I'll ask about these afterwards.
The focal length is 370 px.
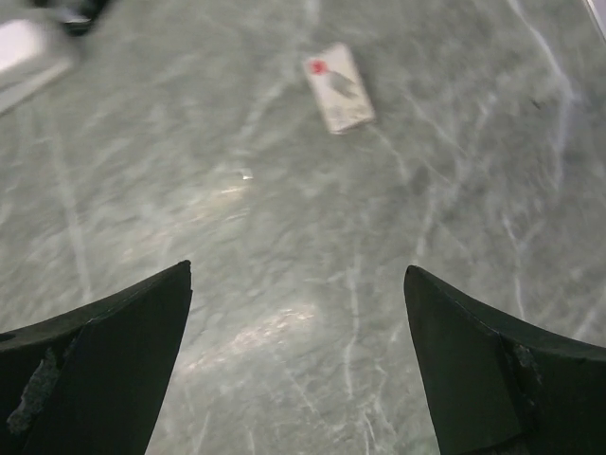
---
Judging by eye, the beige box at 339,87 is 25.7 cm from the camera.
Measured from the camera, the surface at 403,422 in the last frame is 30.5 cm away.
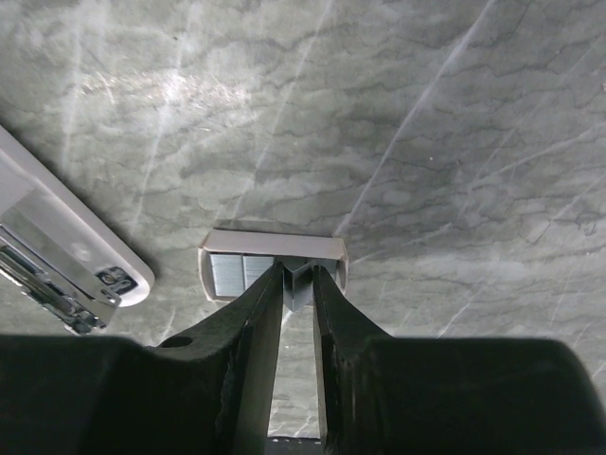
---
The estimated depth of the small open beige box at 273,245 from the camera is 14.8 cm.
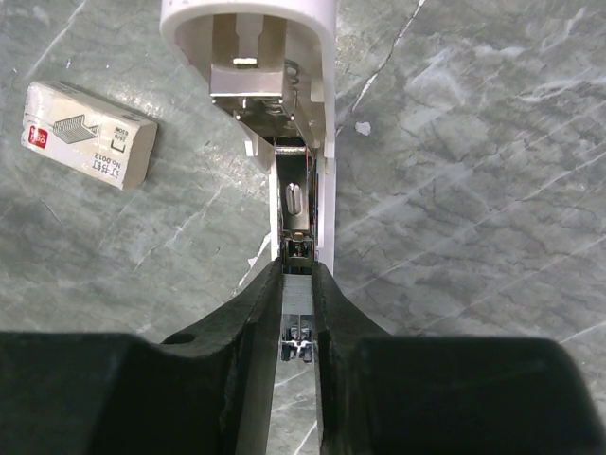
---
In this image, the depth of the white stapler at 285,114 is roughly 8.0 cm.
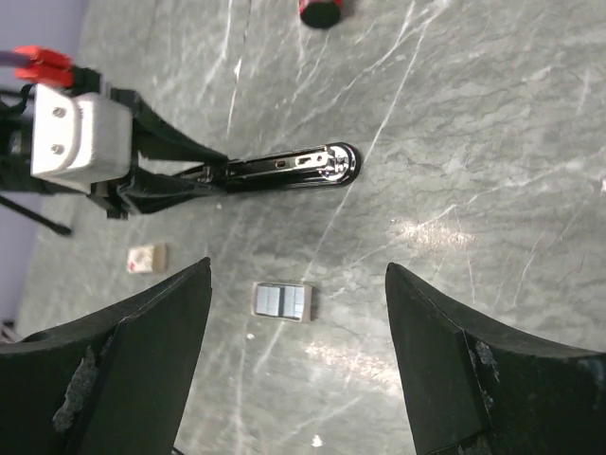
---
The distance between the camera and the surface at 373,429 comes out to 26.6 cm.
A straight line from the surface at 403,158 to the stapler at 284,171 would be 10.2 cm long.
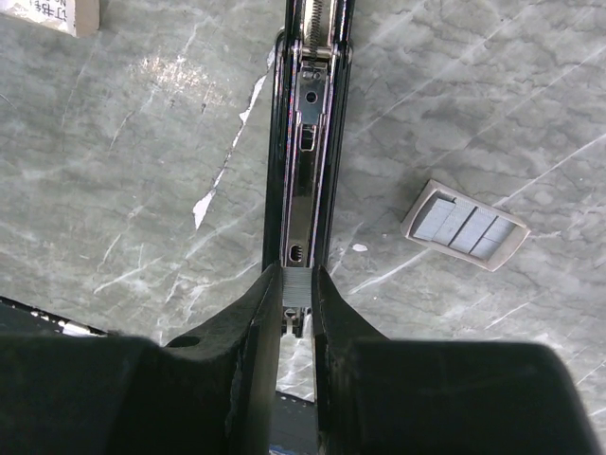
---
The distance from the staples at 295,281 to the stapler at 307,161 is 4.9 cm.
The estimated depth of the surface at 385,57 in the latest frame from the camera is 15.9 cm.
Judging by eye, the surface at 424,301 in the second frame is 17.7 cm from the camera.
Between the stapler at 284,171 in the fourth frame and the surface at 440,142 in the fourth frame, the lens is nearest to the surface at 440,142 in the fourth frame.
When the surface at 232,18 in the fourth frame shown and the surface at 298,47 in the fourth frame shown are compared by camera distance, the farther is the surface at 232,18 in the fourth frame shown.
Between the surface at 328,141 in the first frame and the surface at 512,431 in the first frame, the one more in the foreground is the surface at 512,431 in the first frame.
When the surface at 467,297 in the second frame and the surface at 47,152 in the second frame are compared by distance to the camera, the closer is the surface at 47,152 in the second frame.
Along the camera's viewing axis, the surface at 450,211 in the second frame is 14.5 cm out.
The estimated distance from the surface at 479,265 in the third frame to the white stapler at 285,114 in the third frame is 13.4 cm.
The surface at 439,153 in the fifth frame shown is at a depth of 18.0 cm.
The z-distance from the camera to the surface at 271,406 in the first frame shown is 31.6 cm.
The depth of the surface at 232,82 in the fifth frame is 16.4 cm.
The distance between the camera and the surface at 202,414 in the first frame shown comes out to 32.5 cm.
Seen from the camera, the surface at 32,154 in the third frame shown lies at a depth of 19.2 cm.
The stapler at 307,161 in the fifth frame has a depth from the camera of 14.8 cm.
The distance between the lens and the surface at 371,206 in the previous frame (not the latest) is 29.7 cm.
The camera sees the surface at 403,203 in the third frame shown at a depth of 17.2 cm.
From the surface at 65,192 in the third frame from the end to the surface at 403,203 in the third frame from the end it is 17.4 cm.
